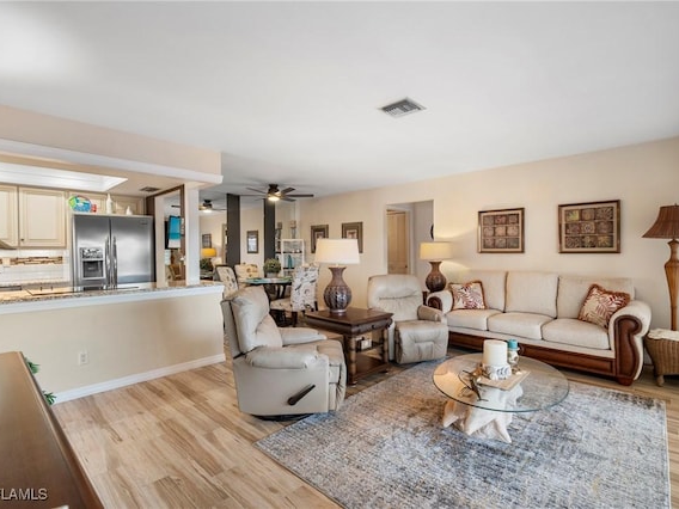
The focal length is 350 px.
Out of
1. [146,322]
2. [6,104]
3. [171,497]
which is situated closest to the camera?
[171,497]

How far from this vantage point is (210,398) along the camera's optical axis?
3138mm

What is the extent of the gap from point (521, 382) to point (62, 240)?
5.54m

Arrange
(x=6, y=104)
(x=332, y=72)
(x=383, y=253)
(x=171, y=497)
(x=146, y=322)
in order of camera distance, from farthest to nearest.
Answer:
(x=383, y=253) → (x=146, y=322) → (x=6, y=104) → (x=332, y=72) → (x=171, y=497)

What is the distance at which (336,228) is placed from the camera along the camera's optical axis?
7.46m

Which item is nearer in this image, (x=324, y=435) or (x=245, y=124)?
(x=324, y=435)

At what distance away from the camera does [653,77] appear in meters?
2.36

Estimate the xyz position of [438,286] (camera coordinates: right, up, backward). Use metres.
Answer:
(1.47, -0.47, -5.24)

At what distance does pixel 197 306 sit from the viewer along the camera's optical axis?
13.2 feet

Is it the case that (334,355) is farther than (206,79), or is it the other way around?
(334,355)

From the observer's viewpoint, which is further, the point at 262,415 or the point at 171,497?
the point at 262,415

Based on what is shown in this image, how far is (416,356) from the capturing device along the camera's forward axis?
3.82 metres

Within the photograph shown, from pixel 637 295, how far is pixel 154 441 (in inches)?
192

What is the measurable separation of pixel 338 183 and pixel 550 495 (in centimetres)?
522

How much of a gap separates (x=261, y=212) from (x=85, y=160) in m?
6.02

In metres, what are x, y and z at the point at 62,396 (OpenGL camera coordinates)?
(-2.39, -1.23, -3.13)

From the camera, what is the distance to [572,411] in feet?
9.01

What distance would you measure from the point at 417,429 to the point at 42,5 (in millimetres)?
3207

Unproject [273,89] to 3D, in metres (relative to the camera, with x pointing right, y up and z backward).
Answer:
(-0.47, 1.18, -2.53)

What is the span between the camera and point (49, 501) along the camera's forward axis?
0.69 meters

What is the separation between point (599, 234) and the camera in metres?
4.10

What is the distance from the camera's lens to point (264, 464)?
7.11 ft

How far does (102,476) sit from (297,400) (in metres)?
1.19
